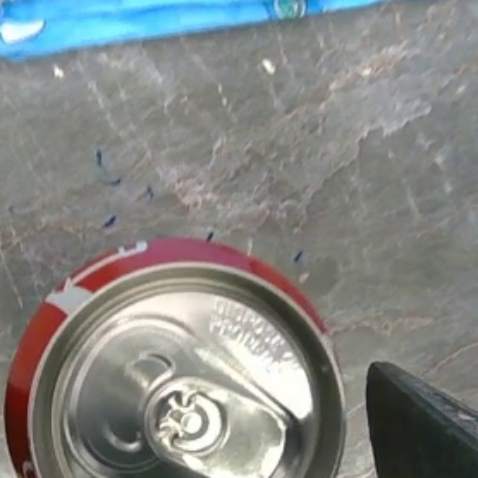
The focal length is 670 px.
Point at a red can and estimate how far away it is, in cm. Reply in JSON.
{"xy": [174, 401], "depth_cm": 11.2}
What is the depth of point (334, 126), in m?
0.236
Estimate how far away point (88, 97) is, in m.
0.227
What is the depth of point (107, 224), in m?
0.226
